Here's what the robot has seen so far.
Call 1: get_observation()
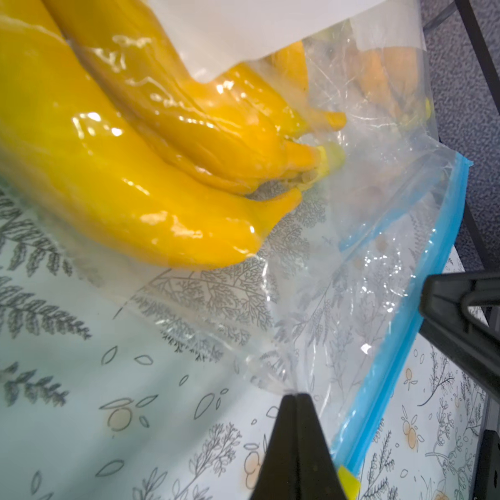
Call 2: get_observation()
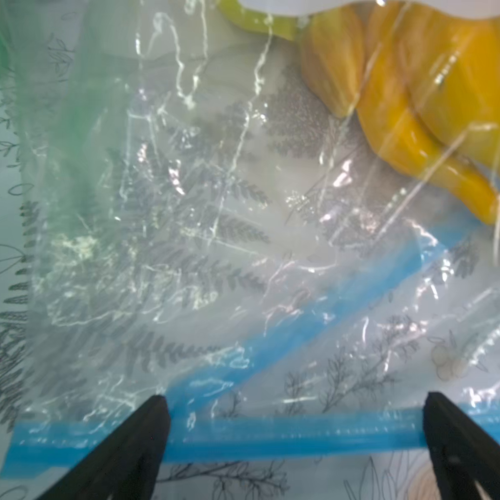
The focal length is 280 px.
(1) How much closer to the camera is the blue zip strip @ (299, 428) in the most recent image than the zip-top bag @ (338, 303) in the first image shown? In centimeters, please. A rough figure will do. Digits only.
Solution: 9
